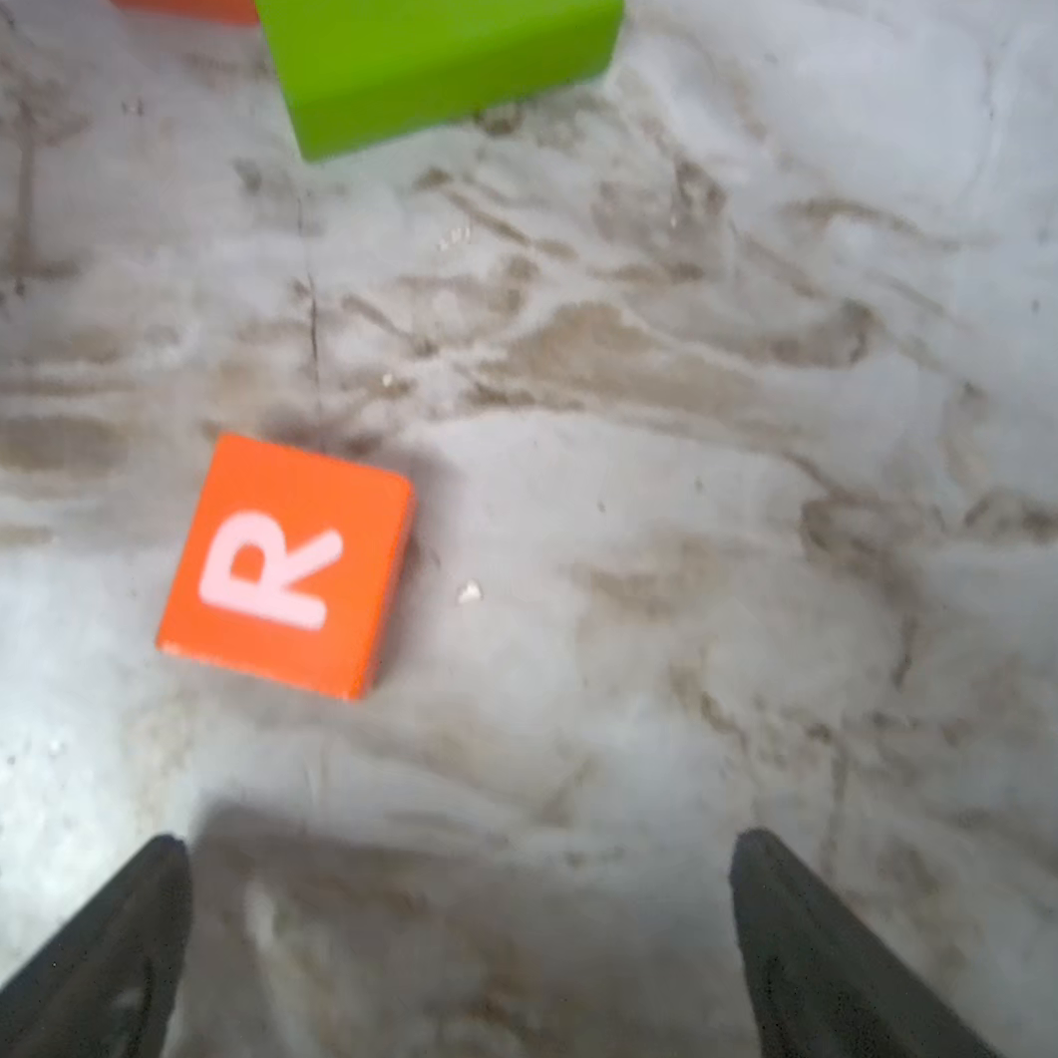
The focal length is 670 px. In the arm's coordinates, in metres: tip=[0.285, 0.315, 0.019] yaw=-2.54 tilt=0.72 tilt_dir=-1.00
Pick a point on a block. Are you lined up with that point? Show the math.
Block: at (455, 7)
Going straight down, the gripper lands at: (468, 862)
Offset right in the picture ~ -0.003 m
Offset up in the picture ~ 0.126 m
Picture right, in the arm's axes = (cos(yaw), sin(yaw)) = (cos(-2.54), sin(-2.54)) = (-0.824, -0.566)
Picture up, in the arm's axes = (-sin(yaw), cos(yaw)) = (0.566, -0.824)
Move = offset right * picture right + offset up * picture up = -0.003 * (-0.824, -0.566) + 0.126 * (0.566, -0.824) = (0.074, -0.102) m
Goal = tip + move = (0.285, 0.315) + (0.074, -0.102) = (0.359, 0.213) m
Distance to move = sqrt(0.074**2 + (-0.102)**2) = 0.126 m
Lined up (within 0.02 m)? 0.126 >= 0.02, so no
